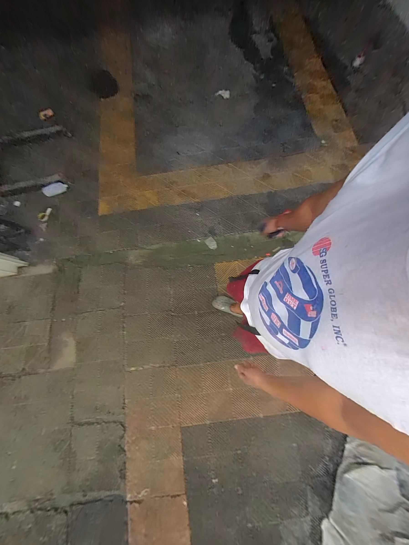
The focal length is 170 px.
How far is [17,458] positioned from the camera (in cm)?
119.6

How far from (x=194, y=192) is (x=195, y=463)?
2.243 m

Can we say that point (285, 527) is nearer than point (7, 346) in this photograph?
Yes

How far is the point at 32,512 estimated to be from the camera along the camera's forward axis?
3.816ft

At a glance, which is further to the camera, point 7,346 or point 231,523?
point 7,346

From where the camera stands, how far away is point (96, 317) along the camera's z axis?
58.93 inches

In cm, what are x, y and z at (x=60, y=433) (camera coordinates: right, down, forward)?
(-106.3, 118.2, 127.1)

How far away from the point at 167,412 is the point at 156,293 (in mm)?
912

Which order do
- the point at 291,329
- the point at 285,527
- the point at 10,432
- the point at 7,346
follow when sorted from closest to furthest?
1. the point at 291,329
2. the point at 285,527
3. the point at 10,432
4. the point at 7,346

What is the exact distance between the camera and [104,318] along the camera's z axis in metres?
1.493

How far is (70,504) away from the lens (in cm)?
119.0

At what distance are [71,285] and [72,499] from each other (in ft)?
4.975

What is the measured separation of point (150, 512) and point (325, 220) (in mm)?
1993

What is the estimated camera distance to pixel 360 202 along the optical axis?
22.5 cm

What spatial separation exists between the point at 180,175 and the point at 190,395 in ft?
6.382

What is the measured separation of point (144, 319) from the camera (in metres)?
1.462

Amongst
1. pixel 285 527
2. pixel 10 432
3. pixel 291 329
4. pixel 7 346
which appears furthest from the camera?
pixel 7 346

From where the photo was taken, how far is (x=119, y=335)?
1443 millimetres

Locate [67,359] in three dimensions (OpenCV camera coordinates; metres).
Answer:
(-1.126, 0.719, 1.422)

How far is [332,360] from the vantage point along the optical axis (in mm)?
237

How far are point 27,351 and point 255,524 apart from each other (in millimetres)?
2084

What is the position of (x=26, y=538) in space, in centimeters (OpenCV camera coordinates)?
(-116.9, 174.4, 113.2)

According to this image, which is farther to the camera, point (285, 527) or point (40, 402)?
point (40, 402)
